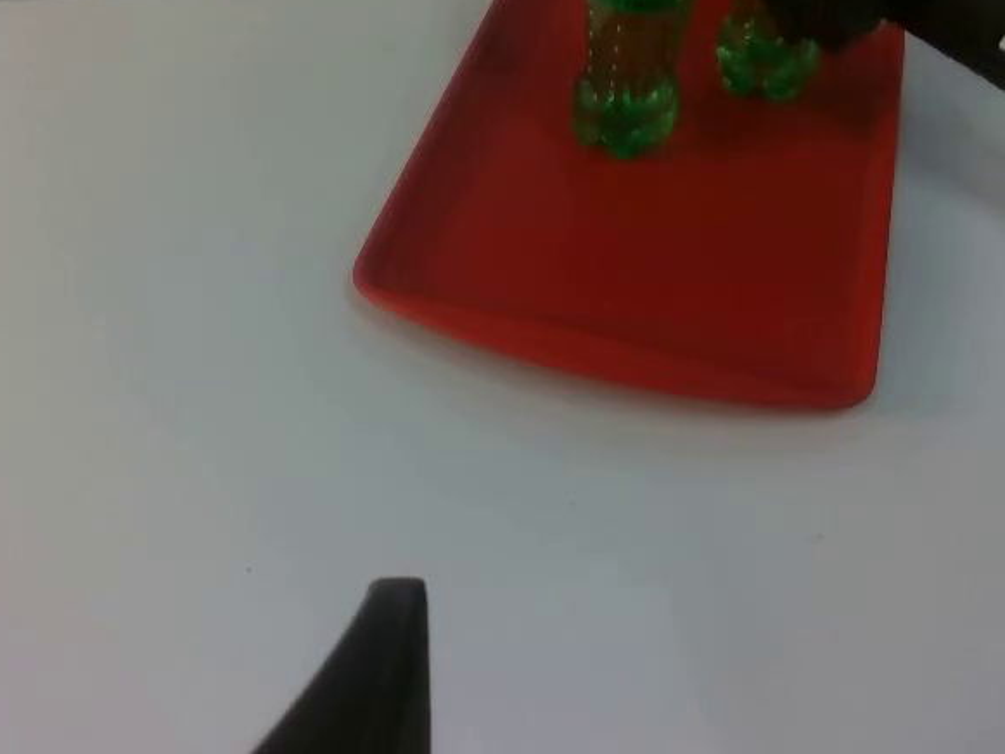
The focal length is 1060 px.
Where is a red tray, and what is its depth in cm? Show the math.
Pixel: (711, 268)
Edges: (430, 124), (890, 206)
Size in the image = √((890 - 430)² + (206 - 124)²) = 467 px
Real size ≈ 25.5 cm
Depth = focal length · real size / size in the image = 1060 · 25.5 / 467 = 57.9 cm
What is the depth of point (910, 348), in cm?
52.1
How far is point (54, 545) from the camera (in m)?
0.449
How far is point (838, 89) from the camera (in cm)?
64.8
